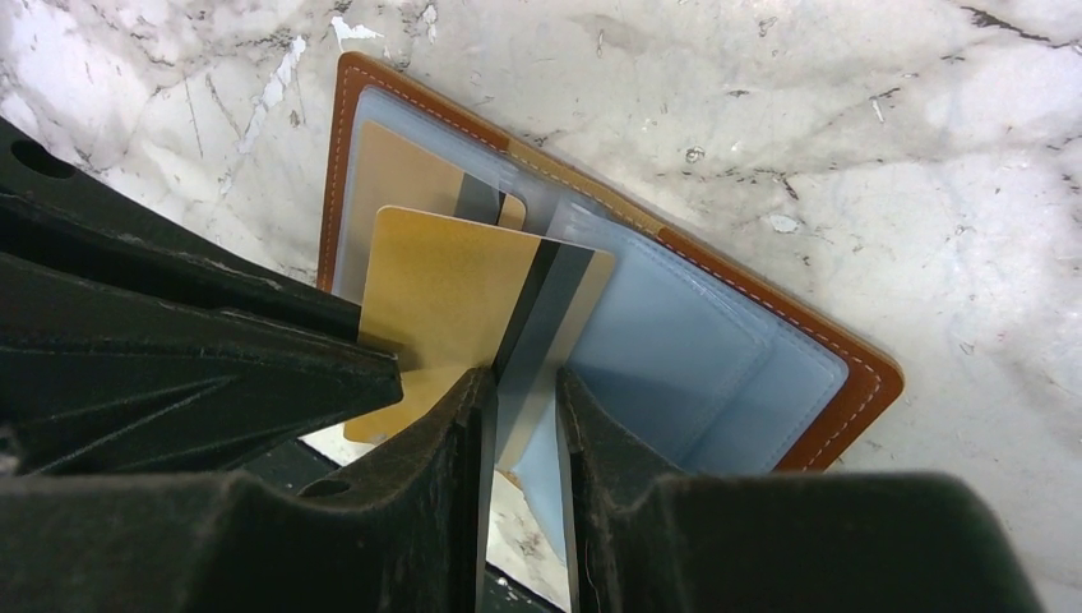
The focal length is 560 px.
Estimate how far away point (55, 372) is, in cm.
9.8
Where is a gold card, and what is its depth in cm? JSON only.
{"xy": [482, 293], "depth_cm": 13.3}
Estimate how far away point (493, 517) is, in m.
0.20
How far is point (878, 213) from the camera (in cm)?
10.4
